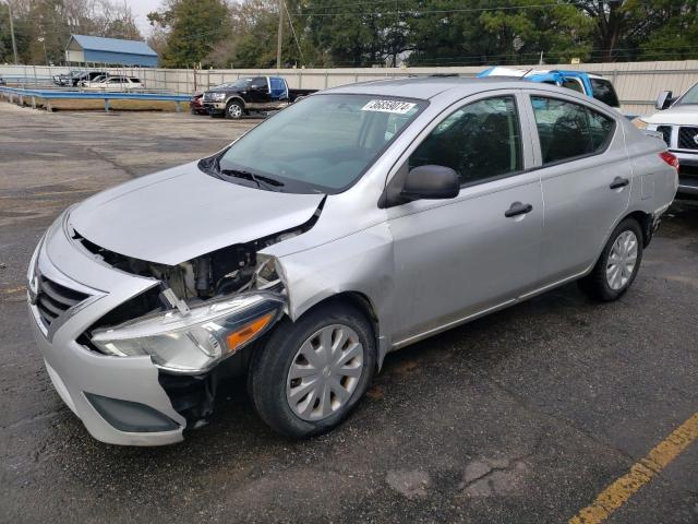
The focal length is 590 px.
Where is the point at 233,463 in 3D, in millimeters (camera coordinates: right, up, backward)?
(-533, -933, -2736)

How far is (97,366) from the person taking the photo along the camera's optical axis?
93.0 inches

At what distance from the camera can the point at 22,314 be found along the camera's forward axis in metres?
4.23

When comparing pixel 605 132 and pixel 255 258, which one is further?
pixel 605 132

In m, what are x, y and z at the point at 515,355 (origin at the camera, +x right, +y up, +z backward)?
(1.10, -0.62, -3.90)

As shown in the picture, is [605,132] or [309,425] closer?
[309,425]

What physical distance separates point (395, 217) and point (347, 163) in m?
0.46

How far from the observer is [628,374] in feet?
12.1

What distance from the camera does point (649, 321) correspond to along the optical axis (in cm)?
452

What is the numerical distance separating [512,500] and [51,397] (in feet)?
7.97

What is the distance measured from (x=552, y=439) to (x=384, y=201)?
58.6 inches

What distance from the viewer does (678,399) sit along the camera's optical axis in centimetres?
344

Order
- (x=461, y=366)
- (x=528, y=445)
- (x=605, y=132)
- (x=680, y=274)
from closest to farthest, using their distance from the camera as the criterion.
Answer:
(x=528, y=445), (x=461, y=366), (x=605, y=132), (x=680, y=274)

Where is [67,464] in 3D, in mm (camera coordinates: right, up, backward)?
(-1284, -921, -2688)

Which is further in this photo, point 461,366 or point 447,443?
point 461,366

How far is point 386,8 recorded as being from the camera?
48.2 m

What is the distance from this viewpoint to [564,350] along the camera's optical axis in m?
3.98

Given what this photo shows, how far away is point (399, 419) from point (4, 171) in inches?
377

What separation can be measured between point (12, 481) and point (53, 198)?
6.44m

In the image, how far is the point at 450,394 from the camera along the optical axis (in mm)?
3396

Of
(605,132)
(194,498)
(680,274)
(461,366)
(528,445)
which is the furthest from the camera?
(680,274)

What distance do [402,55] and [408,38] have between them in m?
2.87

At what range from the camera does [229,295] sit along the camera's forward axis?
2.57 metres
